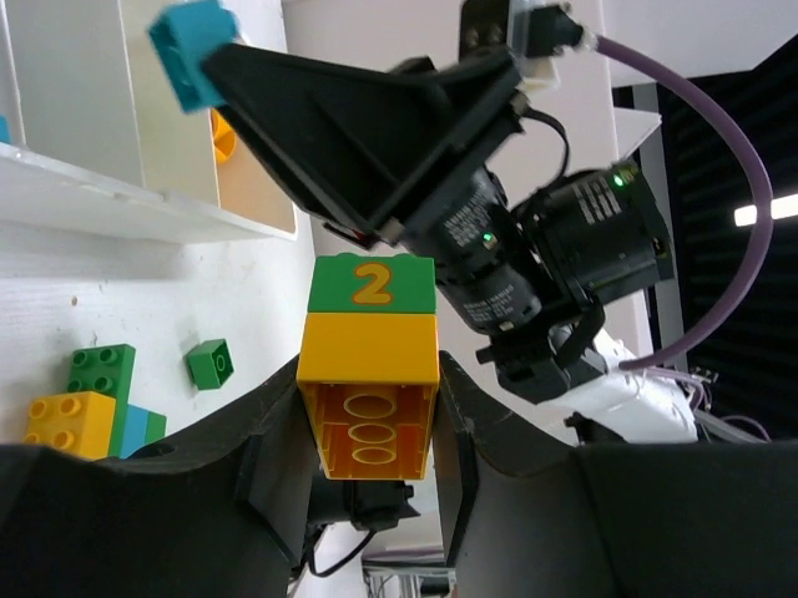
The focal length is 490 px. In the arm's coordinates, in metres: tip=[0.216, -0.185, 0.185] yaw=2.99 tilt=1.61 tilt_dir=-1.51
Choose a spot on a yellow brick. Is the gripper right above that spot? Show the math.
Yellow brick: at (369, 374)
Where the gripper would land: left of the image
Error right in the image ~ -0.027 m (measured in the arm's xy plane; from this camera angle, the point appears right of the landing spot)
Error up in the image ~ -0.031 m
Image right, in the arm's axes = (cos(yaw), sin(yaw)) = (cos(2.99), sin(2.99)) = (-0.989, 0.151)
Image up, in the arm's axes = (-sin(yaw), cos(yaw)) = (-0.151, -0.989)
Move = error right * image right + error up * image up = -0.027 * (-0.989, 0.151) + (-0.031) * (-0.151, -0.989) = (0.031, 0.027) m
Goal = tip + move = (0.216, -0.185) + (0.031, 0.027) = (0.247, -0.158) m
Length of the move = sqrt(0.031**2 + 0.027**2) = 0.041 m
Lined up (within 0.02 m)? 0.041 >= 0.02, so no
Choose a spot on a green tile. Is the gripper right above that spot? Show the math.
Green tile: at (372, 282)
Where the gripper would land: left of the image
Error right in the image ~ -0.032 m (measured in the arm's xy plane; from this camera angle, the point appears right of the landing spot)
Error up in the image ~ -0.005 m
Image right, in the arm's axes = (cos(yaw), sin(yaw)) = (cos(2.99), sin(2.99)) = (-0.989, 0.151)
Image up, in the arm's axes = (-sin(yaw), cos(yaw)) = (-0.151, -0.989)
Move = error right * image right + error up * image up = -0.032 * (-0.989, 0.151) + (-0.005) * (-0.151, -0.989) = (0.032, 0.000) m
Goal = tip + move = (0.216, -0.185) + (0.032, 0.000) = (0.248, -0.185) m
Length of the move = sqrt(0.032**2 + 0.000**2) = 0.032 m
Lined up (within 0.02 m)? 0.032 >= 0.02, so no
